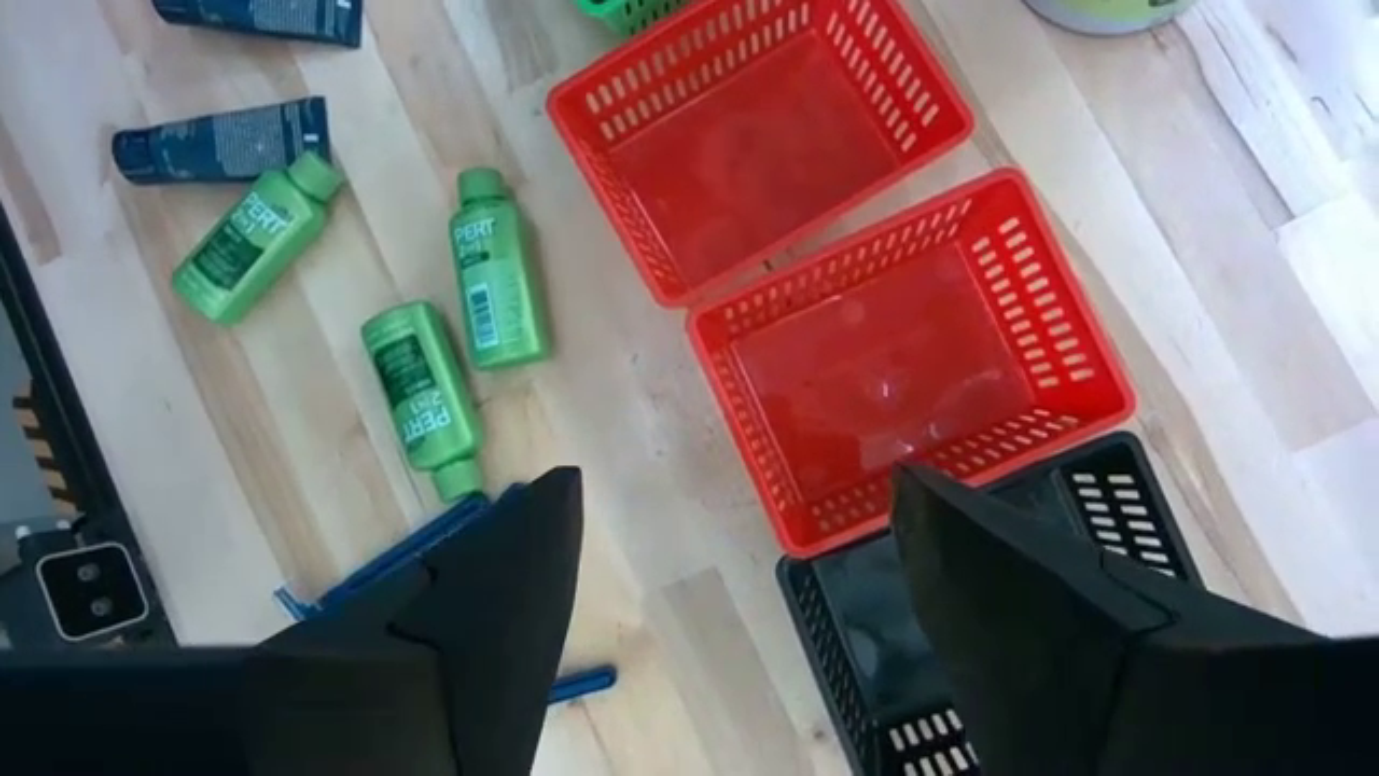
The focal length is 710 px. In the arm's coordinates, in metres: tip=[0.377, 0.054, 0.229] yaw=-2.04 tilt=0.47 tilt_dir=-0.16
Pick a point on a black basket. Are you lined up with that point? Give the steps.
Black basket: pixel (875, 619)
Spot straight below the gripper: (779, 465)
Gap right in the image ≈ 0.045 m
Gap up in the image ≈ -0.073 m
Image right, in the arm's axes = (cos(yaw), sin(yaw)) = (cos(-2.04), sin(-2.04)) = (-0.452, -0.892)
Image up, in the arm's axes = (-sin(yaw), cos(yaw)) = (0.892, -0.452)
Move = gap right · image right + gap up · image up = 0.045 · (-0.452, -0.892) + (-0.073) · (0.892, -0.452) = (-0.085, -0.007) m
Target = tip + move = (0.377, 0.054) + (-0.085, -0.007) = (0.292, 0.047) m
Distance to move = √((-0.085)² + (-0.007)²) = 0.085 m
Lined up (within 0.02 m)? 0.085 ≥ 0.02, so no
